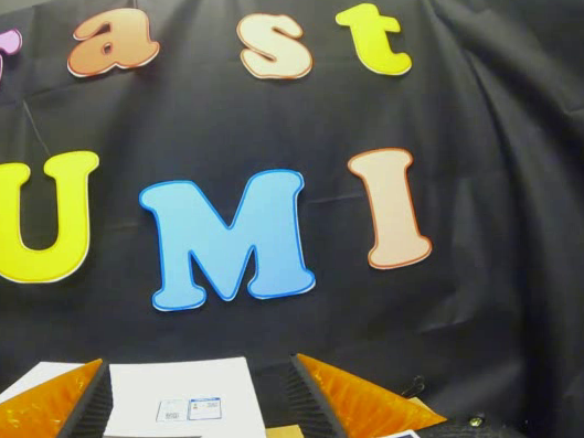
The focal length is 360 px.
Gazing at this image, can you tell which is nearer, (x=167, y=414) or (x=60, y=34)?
(x=167, y=414)

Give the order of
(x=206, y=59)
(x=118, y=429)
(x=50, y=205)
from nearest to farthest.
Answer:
1. (x=118, y=429)
2. (x=50, y=205)
3. (x=206, y=59)

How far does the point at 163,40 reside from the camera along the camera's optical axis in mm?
676

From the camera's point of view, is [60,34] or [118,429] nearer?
[118,429]

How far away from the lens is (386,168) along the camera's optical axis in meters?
0.80

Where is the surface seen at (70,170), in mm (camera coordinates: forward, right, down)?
(596, -439, -114)

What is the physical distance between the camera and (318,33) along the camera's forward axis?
79.0 centimetres

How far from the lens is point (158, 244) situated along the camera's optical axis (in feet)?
2.17

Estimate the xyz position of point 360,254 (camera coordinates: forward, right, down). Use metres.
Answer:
(0.769, 0.154, 0.087)

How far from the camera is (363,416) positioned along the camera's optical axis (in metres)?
0.10

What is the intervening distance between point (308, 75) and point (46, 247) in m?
0.73

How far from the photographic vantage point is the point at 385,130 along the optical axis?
0.81 m

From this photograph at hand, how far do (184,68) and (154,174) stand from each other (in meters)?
0.29

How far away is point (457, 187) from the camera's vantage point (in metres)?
0.82

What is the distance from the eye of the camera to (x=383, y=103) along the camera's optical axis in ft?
2.67

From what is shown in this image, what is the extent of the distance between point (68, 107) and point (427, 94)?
34.45 inches

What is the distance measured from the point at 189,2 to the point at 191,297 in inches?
31.83

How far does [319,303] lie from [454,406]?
54.2cm

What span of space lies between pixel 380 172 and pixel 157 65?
0.57m

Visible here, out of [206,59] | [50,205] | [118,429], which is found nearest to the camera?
[118,429]

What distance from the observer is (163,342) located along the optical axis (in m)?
0.65

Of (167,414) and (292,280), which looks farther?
(292,280)

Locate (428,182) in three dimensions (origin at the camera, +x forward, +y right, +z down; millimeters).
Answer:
(815, 341, -97)
